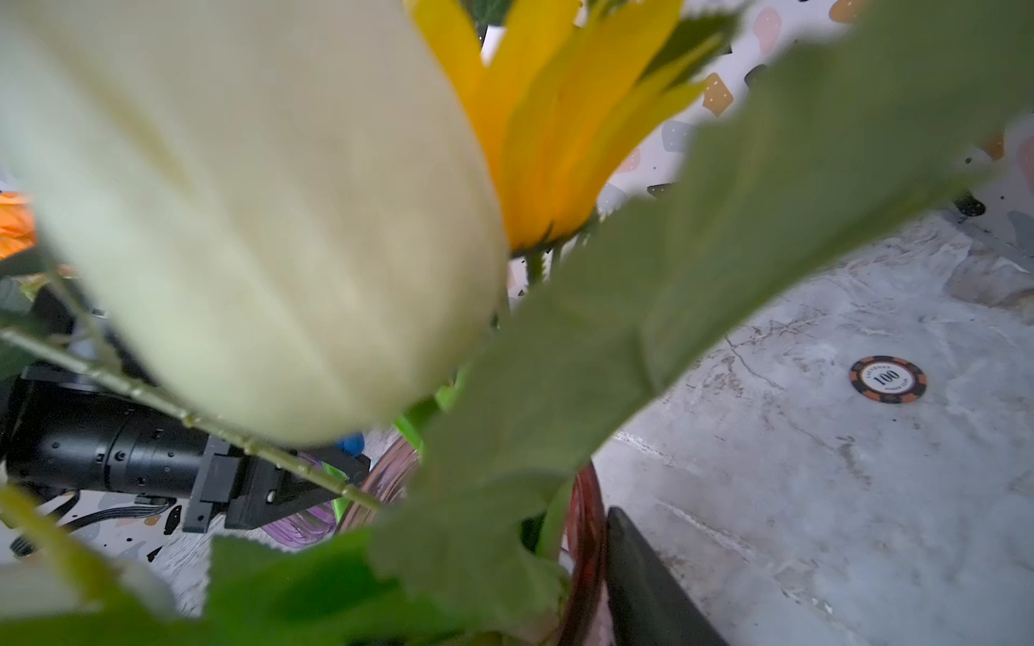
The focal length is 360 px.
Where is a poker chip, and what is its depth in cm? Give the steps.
Location: (888, 380)
Edges: (888, 355), (888, 403)
Size in the image = 403 - 355 = 48 px
Physical size: about 3.8 cm
Distance from the camera = focal length * physical size / size in the image = 360 * 3.8 / 48 = 28.5 cm
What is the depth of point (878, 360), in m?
0.28
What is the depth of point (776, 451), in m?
0.27
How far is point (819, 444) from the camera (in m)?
0.26
